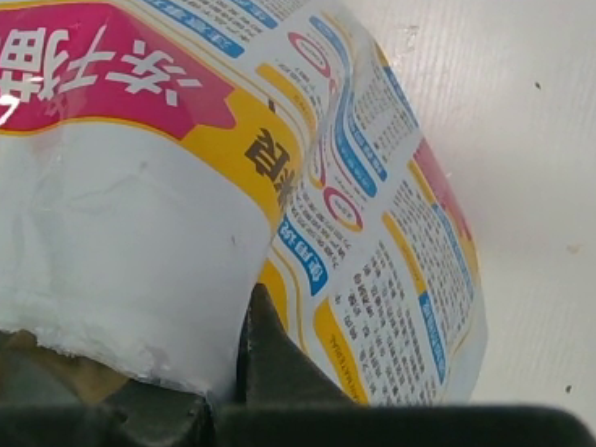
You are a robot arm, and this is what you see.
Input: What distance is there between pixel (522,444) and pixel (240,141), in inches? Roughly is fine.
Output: 5 inches
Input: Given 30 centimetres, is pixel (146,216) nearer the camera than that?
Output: yes
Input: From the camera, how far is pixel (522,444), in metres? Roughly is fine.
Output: 0.03 metres
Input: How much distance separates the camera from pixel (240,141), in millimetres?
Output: 147 millimetres
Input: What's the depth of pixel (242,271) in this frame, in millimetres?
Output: 129 millimetres
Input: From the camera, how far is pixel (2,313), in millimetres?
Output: 111 millimetres
